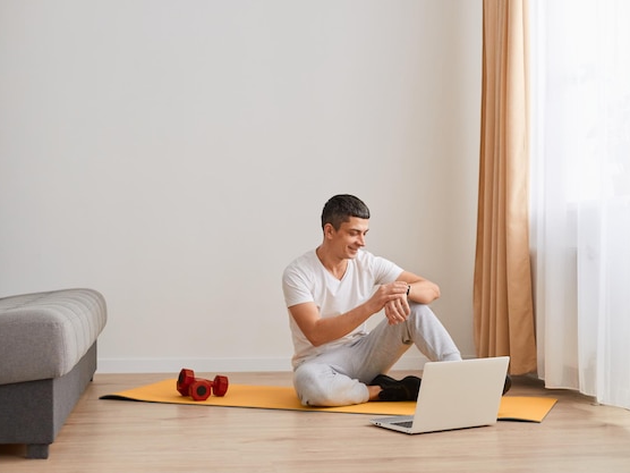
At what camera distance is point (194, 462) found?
2478 millimetres

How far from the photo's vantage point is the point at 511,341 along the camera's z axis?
4.04 meters

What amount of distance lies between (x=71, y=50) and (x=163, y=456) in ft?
8.75

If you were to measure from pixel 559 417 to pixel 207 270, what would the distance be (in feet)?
6.78

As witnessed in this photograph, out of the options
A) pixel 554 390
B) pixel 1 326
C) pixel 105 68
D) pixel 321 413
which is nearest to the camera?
pixel 1 326

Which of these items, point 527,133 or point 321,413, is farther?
point 527,133

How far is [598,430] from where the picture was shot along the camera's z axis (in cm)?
298

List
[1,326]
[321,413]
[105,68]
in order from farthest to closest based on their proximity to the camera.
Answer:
[105,68] > [321,413] > [1,326]

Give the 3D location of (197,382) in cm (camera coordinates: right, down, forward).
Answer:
(-46, 57, 354)

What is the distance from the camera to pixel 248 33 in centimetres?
470

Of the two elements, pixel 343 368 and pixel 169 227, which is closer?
pixel 343 368

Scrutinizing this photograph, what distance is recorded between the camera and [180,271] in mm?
4631

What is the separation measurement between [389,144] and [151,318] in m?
1.53

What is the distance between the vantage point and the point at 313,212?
15.5 ft

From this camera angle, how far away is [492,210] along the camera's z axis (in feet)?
14.2

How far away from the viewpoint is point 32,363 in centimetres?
255

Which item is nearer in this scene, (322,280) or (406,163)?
(322,280)

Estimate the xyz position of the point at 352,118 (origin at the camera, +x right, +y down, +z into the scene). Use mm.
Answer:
(199, -619, 4783)

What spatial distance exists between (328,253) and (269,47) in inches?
64.9

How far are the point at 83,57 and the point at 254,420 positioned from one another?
2.31 meters

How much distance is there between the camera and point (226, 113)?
4688mm

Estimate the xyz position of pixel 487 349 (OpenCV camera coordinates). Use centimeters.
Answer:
(82, 54, 435)

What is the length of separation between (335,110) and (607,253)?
6.29 feet
